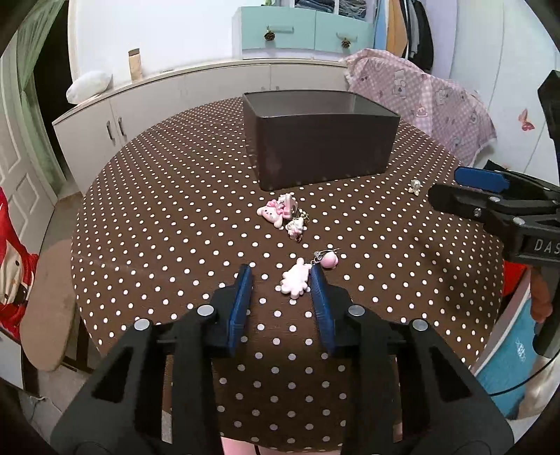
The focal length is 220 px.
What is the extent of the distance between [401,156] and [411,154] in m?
0.027

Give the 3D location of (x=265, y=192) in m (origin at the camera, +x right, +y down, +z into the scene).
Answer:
(-0.014, -0.021, 0.186)

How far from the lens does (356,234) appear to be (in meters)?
0.153

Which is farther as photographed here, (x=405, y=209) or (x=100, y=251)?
(x=405, y=209)

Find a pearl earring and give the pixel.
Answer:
(415, 186)

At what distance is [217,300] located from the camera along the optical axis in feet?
0.278

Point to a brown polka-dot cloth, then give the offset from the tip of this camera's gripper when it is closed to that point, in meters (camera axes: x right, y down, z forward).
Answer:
(174, 209), offset (-0.090, -0.041, 0.037)

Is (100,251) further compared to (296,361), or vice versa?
(100,251)

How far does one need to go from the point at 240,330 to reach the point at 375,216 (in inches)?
5.39

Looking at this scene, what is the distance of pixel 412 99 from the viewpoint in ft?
2.138

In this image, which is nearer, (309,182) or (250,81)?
(309,182)

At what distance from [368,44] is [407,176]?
3.786ft

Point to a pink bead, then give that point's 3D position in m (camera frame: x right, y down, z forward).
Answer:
[297, 280], at (0.009, 0.036, 0.119)

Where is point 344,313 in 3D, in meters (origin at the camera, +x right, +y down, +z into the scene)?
(0.025, 0.038, 0.076)

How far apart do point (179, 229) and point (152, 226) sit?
0.027 m

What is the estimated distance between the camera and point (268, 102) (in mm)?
214

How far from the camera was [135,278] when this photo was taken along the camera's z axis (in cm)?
11.9

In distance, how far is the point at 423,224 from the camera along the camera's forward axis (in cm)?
16.3

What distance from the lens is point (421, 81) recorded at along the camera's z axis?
571mm

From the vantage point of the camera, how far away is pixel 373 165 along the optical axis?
203mm

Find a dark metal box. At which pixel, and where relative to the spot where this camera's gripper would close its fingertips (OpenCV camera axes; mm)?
[320,136], offset (32, -99, 32)
